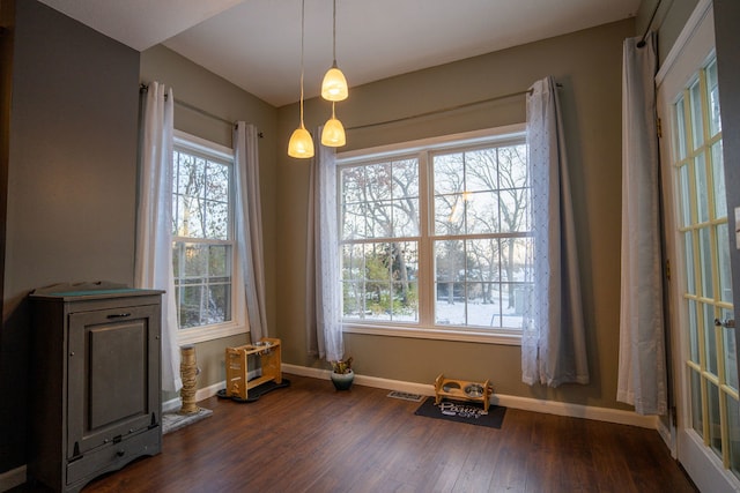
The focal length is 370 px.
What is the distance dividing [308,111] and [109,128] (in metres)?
2.05

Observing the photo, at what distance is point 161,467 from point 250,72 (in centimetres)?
327

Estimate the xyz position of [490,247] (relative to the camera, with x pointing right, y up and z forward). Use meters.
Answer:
(1.06, -0.01, 3.24)

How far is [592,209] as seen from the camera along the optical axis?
2.85 metres

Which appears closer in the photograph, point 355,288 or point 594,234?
point 594,234

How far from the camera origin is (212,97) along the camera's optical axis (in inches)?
138

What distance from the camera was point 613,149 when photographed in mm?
2793

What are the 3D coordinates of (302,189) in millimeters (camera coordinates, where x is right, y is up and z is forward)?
(-746, 625, 4074)

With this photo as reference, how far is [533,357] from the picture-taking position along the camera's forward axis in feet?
9.29

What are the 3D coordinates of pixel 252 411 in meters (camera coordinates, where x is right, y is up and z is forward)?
(-0.95, -1.35, 3.01)

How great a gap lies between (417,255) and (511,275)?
0.85 meters

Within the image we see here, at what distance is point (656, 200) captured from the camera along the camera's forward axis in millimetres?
2346

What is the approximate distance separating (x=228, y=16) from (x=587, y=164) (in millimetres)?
2950

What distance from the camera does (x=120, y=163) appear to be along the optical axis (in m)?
2.54

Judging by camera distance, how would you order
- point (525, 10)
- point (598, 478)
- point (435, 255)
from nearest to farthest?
point (598, 478) → point (525, 10) → point (435, 255)

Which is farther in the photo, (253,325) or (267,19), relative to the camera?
(253,325)

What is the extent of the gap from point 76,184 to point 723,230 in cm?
347

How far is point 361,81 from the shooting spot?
372 cm

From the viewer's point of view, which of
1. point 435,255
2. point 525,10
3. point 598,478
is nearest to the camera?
point 598,478

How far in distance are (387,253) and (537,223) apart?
1.40 metres

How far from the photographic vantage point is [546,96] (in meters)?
2.88

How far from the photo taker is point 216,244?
3568 mm

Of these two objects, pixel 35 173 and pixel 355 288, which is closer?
pixel 35 173
